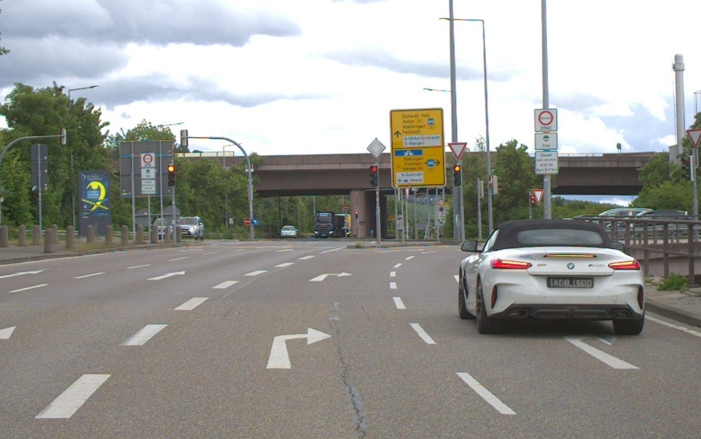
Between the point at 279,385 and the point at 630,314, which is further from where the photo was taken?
the point at 630,314

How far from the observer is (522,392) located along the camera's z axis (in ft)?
44.5

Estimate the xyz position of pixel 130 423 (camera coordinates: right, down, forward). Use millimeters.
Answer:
(-1502, 1381, 11461)

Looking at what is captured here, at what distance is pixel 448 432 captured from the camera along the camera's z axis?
1121 centimetres

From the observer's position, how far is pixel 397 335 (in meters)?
19.0

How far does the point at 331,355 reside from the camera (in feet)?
55.2

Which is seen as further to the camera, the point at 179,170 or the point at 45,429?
the point at 179,170

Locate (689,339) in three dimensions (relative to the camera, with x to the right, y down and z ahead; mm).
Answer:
(3828, 1344, 18981)

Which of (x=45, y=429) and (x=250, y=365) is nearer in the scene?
(x=45, y=429)

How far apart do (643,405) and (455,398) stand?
1.45 meters

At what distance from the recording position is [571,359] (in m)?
16.4

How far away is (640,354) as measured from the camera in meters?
17.1

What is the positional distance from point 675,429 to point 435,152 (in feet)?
193

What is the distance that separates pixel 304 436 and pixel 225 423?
86 cm

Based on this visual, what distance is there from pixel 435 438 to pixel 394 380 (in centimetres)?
353

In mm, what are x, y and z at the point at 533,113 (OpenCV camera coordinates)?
(4717, -2721, 43328)

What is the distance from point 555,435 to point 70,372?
17.9ft

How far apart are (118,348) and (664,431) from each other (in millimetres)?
7504

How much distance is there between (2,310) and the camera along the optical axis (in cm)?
2325

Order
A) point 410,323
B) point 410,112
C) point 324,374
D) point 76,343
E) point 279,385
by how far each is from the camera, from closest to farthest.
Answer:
point 279,385, point 324,374, point 76,343, point 410,323, point 410,112

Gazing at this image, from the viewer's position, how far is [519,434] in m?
11.2

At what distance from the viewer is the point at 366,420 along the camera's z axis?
11.7m

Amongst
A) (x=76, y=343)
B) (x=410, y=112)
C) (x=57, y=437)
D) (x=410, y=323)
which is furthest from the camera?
(x=410, y=112)
